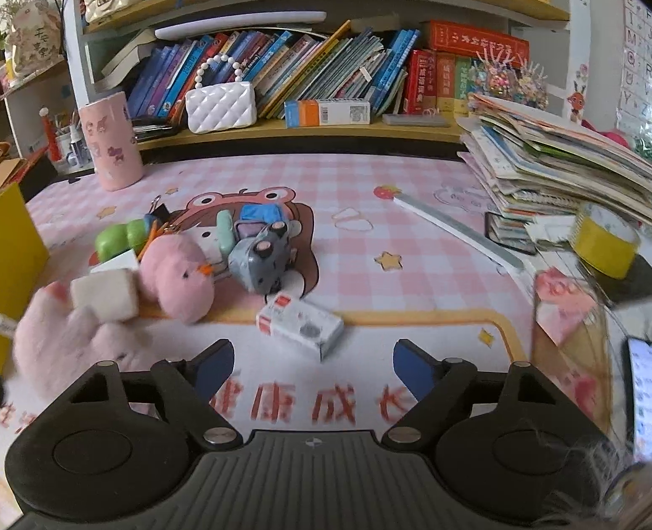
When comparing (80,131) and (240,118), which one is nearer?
(240,118)

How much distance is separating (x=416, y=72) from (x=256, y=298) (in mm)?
483

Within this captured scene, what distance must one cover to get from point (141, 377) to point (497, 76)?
0.600 metres

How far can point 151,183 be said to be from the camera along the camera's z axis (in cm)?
44.5

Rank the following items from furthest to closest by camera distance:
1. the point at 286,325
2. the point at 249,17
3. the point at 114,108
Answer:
the point at 249,17 > the point at 114,108 > the point at 286,325

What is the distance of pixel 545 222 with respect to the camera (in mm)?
302

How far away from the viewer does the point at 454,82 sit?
521 millimetres

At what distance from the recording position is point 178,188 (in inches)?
16.48

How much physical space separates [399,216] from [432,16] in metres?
0.506

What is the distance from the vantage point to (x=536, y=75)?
16.48 inches

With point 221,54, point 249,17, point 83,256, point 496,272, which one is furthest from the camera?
point 221,54

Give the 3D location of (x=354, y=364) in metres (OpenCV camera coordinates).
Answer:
(0.019, 0.065, 0.200)

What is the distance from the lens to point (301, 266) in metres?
0.278

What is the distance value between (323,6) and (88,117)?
1.514 feet

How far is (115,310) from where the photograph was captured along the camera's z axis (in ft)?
0.635

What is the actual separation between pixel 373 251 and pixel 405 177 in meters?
0.186

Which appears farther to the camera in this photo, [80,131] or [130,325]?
[80,131]

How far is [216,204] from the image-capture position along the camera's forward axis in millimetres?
374

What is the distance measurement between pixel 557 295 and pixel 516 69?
18.69 inches

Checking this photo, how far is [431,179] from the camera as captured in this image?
0.419 m

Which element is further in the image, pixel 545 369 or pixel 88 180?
pixel 88 180

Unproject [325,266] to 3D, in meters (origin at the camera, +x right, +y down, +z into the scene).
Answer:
(0.000, 0.001, 0.278)

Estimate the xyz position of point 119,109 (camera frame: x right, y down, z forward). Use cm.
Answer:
(-32.7, -25.2, 37.7)
